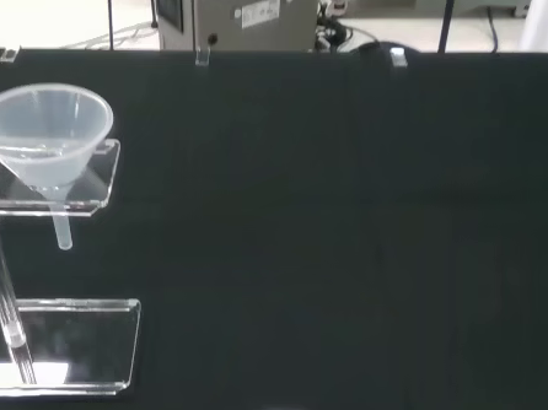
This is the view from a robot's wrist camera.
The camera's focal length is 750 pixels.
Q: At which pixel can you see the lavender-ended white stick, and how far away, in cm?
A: I can't see the lavender-ended white stick here.
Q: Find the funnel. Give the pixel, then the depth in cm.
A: (44, 141), 50.4 cm
